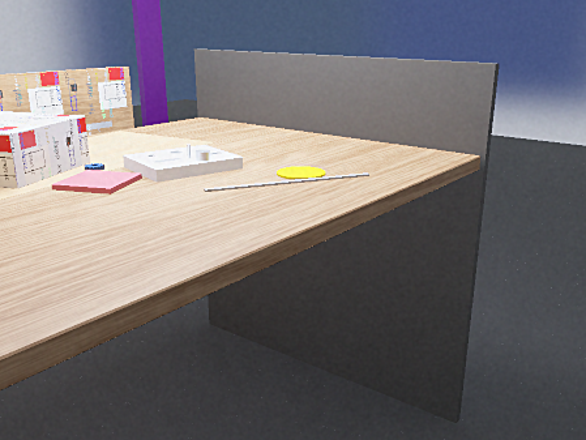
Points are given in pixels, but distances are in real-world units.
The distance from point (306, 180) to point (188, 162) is 21 cm.
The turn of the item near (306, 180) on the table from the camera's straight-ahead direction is 69°.
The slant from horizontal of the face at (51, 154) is 90°.
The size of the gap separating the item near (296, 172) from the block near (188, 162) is 7 cm.
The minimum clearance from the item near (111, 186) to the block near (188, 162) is 1 cm.
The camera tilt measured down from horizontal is 18°.
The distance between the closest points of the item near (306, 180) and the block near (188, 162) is 9 cm.
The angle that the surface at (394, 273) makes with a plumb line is 0°.
